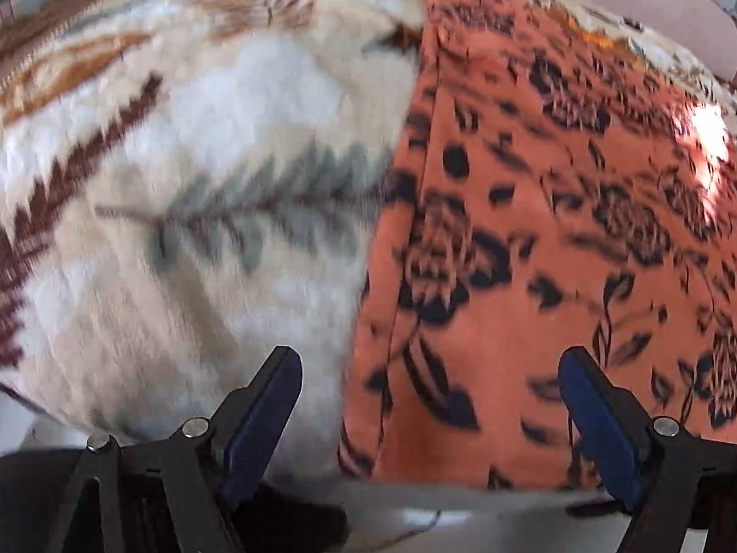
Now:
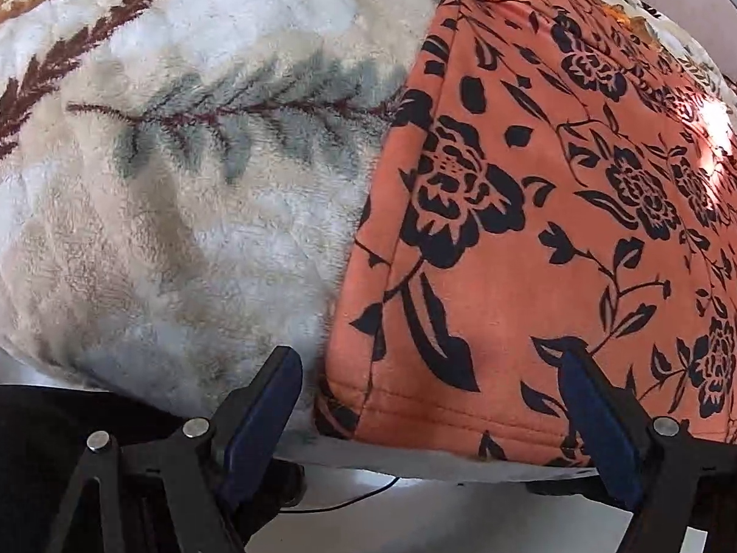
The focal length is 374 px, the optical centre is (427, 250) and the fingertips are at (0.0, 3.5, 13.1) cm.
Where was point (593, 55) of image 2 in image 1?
[574, 92]
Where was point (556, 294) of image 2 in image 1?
[548, 337]
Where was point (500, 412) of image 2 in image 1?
[503, 447]
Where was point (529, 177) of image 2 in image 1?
[514, 232]
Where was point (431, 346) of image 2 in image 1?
[434, 397]
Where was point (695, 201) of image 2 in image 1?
[690, 219]
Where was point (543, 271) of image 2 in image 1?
[533, 318]
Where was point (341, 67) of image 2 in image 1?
[333, 157]
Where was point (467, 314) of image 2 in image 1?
[464, 365]
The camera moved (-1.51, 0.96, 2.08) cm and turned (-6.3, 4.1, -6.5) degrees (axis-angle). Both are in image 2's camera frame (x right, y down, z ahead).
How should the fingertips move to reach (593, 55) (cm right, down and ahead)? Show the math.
In image 1: (574, 92)
Lens distortion: too large to triangulate
Estimated depth ~ 24.0 cm
Right of the camera ~ 12.9 cm
Down from the camera ~ -15.1 cm
From the fingertips = (right, down, depth) - fingertips = (12.9, -15.1, 24.0) - (0.0, 3.5, 13.1) = (12.9, -18.6, 10.9) cm
Would closing now pinch that exact spot? no
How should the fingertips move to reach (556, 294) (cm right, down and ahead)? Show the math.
In image 1: (548, 337)
Lens distortion: small
With the camera's turn undone = (548, 337) rotated by (6.3, -4.1, 6.5) degrees = (509, 304)
Shift in x = 509 - 556 = -47 px
Pixels from centre = 509 - 427 = 82 px
Depth = (focal length * move right - pixels from centre * move ahead) / shift = (374 * (-1.51) - 82 * 2.08) / (-47) = (-564.74 - 170.56) / (-47) = -735.3 / (-47) = 15.6 cm
Right of the camera ~ 5.7 cm
Down from the camera ~ 1.9 cm
From the fingertips = (right, down, depth) - fingertips = (5.7, 1.9, 15.6) - (0.0, 3.5, 13.1) = (5.7, -1.6, 2.5) cm
Would closing now pinch that exact spot? no
